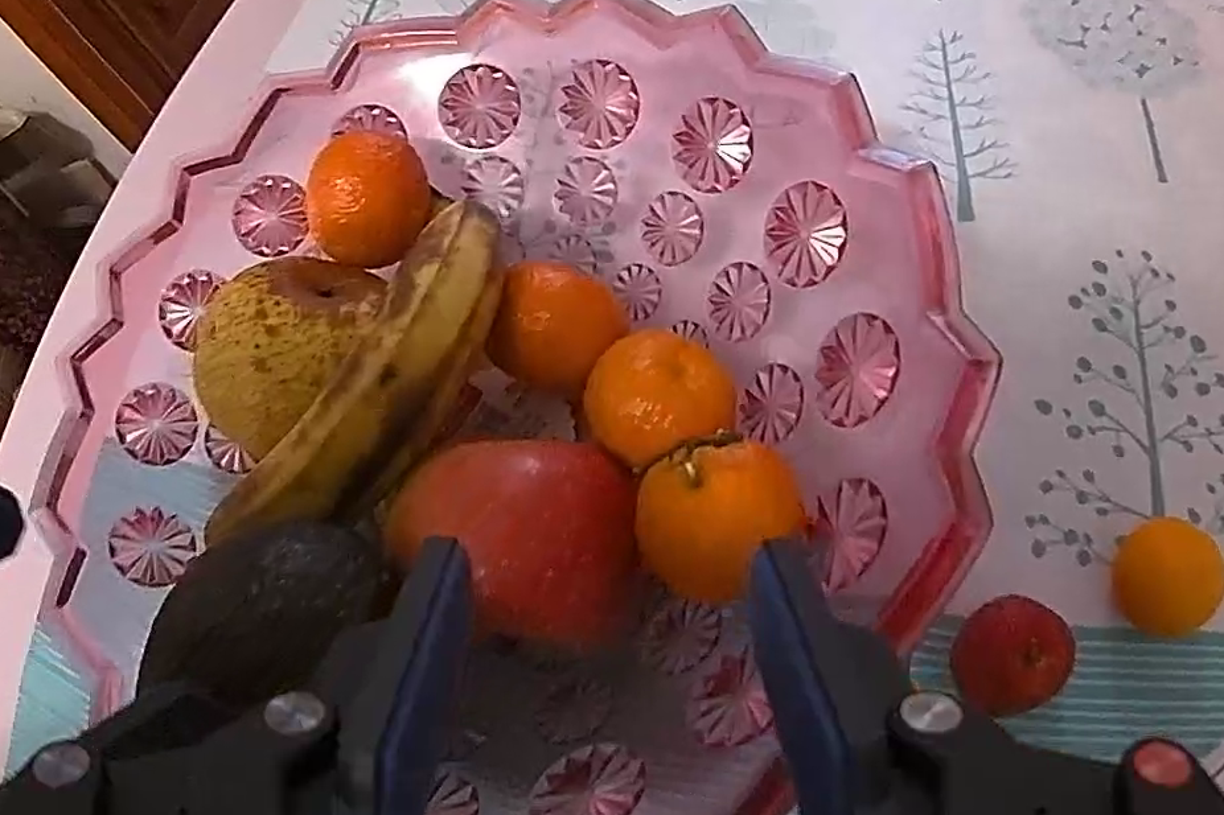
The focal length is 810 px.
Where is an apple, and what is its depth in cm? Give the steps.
Pixel: (526, 535)
Endpoints: (512, 440), (512, 639)
Size in pixels = 639 - 440 = 199 px
Actual size ≈ 4.8 cm
Depth = focal length × actual size / size in pixels = 810 × 4.8 / 199 = 19.5 cm
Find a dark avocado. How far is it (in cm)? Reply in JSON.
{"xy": [268, 602], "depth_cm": 16.0}
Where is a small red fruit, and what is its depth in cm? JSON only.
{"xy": [1009, 653], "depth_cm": 17.6}
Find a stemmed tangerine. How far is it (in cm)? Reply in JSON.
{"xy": [719, 517], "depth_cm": 17.6}
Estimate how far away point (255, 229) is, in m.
0.27
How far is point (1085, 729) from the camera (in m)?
0.18
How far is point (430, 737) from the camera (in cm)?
8.6
